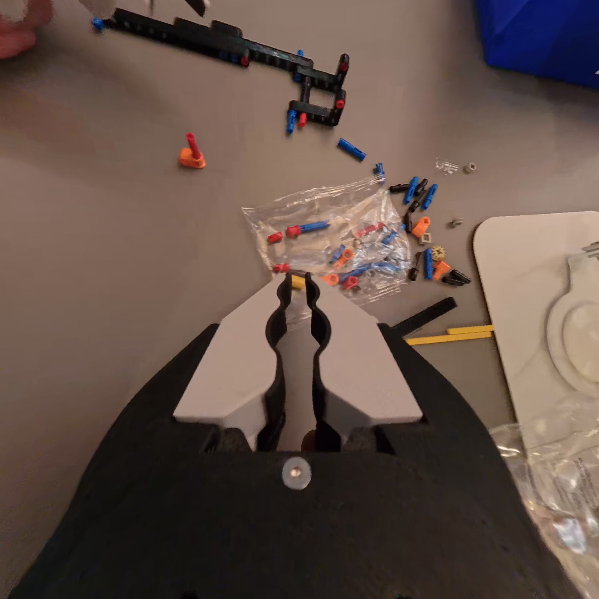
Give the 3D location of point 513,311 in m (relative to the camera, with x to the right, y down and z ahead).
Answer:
(0.170, 0.009, 0.200)

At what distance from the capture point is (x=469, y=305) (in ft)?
0.650

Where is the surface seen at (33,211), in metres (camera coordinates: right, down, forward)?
(-0.156, -0.051, 0.148)

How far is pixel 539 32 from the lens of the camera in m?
0.211

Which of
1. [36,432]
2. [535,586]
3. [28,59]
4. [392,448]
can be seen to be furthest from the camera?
[28,59]

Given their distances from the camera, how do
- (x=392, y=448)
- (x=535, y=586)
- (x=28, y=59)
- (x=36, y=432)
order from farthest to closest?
1. (x=28, y=59)
2. (x=36, y=432)
3. (x=392, y=448)
4. (x=535, y=586)

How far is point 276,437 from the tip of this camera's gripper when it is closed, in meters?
0.100

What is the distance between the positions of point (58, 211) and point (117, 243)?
0.038 m

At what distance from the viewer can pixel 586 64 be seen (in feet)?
0.784

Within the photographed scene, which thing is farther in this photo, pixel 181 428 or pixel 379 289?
pixel 379 289

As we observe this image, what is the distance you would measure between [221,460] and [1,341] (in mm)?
167

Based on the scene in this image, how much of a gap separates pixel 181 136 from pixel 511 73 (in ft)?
1.051

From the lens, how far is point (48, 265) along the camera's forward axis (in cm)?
14.5

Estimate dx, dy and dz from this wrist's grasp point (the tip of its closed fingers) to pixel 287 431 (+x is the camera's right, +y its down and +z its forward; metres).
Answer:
(-0.008, 0.097, 0.004)

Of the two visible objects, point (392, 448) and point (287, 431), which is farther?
point (287, 431)

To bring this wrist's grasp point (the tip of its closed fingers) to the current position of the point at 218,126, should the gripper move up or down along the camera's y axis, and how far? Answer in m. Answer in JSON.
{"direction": "up", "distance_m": 0.109}

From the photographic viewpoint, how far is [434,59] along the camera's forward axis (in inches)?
9.12

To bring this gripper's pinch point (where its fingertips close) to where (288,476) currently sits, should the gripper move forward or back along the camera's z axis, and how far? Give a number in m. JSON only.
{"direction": "back", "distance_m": 0.103}

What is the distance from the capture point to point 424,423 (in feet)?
0.206

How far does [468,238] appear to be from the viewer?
0.208 metres

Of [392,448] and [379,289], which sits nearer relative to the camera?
[392,448]

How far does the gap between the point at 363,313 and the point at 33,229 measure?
0.192 m

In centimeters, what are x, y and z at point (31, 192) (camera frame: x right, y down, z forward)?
(-15.9, -6.3, 14.9)

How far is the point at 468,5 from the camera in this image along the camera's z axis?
0.253 meters

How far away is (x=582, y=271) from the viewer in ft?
0.703

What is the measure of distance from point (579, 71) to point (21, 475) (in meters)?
0.534

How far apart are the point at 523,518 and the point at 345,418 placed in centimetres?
3.7
